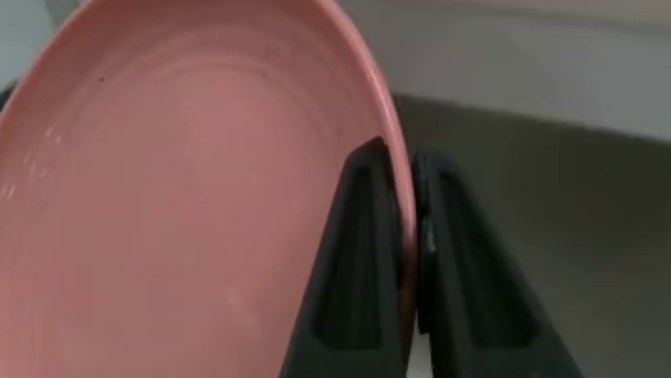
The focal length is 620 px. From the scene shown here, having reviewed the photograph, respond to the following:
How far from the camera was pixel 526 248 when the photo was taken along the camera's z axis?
0.575 meters

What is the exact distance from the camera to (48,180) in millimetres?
186

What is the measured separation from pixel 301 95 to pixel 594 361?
0.434 metres

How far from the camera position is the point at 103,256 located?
176 mm

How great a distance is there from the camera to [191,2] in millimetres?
154

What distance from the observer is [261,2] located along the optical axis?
0.144 m

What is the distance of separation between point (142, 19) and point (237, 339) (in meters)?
0.086

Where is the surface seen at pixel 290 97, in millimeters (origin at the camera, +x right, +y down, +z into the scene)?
(-11, -22, 146)

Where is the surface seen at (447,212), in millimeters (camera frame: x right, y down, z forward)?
(18, 4, 100)

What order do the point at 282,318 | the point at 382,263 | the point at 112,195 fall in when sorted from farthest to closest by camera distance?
the point at 112,195 > the point at 282,318 > the point at 382,263

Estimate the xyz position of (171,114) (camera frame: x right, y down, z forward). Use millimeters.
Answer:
(-44, -20, 167)

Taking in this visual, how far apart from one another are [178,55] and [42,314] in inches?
3.40

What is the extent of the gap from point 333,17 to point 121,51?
0.075 metres

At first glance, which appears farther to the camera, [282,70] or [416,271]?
[282,70]

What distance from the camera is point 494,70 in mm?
182

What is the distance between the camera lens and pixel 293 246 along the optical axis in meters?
0.142

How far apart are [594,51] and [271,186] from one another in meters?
0.095

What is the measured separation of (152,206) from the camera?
16.9 centimetres

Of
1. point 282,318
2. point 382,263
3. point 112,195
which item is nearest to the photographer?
point 382,263

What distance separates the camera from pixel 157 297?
16.4 centimetres

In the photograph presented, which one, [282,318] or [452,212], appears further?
[282,318]

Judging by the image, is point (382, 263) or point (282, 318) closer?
point (382, 263)
